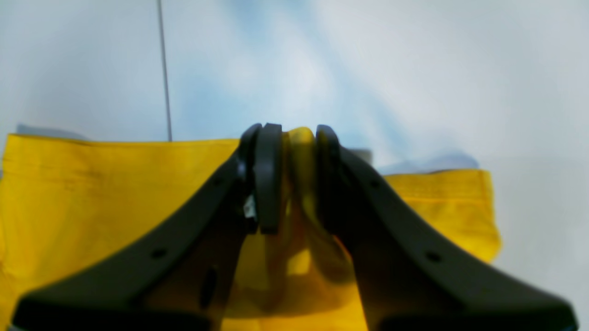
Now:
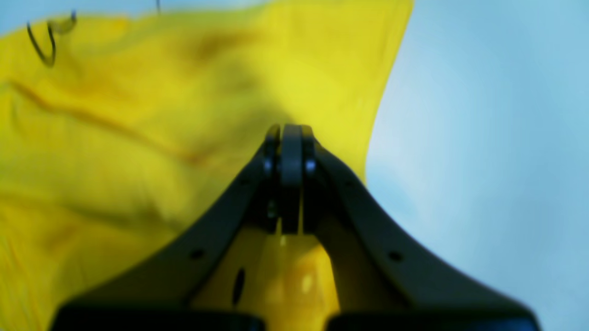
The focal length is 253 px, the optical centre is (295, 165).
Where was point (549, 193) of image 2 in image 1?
out of view
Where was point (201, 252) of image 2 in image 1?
on the gripper
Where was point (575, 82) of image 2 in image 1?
out of view
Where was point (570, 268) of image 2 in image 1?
out of view
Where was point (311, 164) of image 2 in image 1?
moved
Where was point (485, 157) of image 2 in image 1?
out of view
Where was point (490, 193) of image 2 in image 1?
out of view
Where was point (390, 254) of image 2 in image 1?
on the gripper
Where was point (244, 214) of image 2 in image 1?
on the gripper
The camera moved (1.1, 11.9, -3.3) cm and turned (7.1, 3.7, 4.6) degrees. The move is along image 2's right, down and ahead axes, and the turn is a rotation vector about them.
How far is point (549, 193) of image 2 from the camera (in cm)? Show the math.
Same point in image 1: out of view, so can't triangulate
Estimated depth ≈ 16.0 cm
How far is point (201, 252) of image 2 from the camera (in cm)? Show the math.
Same point in image 1: it moves with the camera, so can't triangulate
Estimated depth ≈ 5.9 cm
